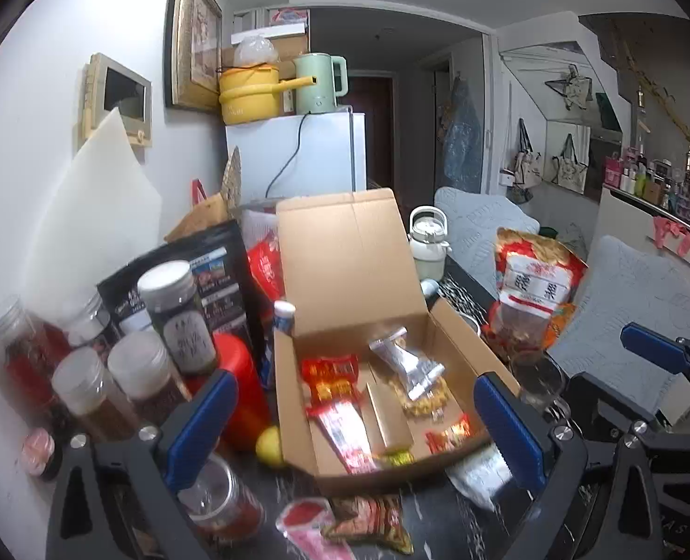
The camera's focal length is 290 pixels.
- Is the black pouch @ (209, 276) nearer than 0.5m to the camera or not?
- yes
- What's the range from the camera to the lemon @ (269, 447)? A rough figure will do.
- The camera is 0.30m from the lemon @ (269, 447).
